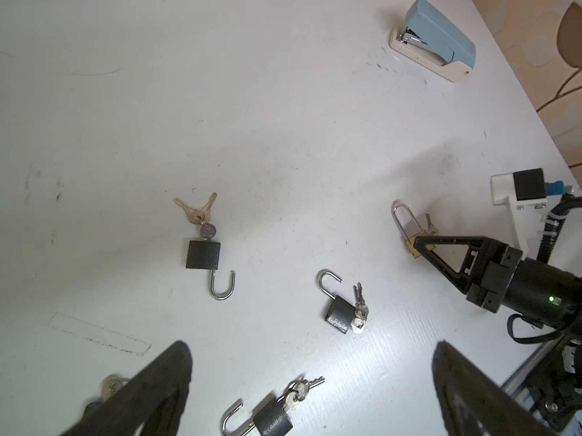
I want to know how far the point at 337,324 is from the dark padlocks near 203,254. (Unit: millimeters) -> 169
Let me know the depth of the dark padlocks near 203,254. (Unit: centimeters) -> 27.3
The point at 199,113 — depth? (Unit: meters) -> 0.324
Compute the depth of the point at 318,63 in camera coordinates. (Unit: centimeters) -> 37.9
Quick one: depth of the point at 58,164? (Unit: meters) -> 0.283
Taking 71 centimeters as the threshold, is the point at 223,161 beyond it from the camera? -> no
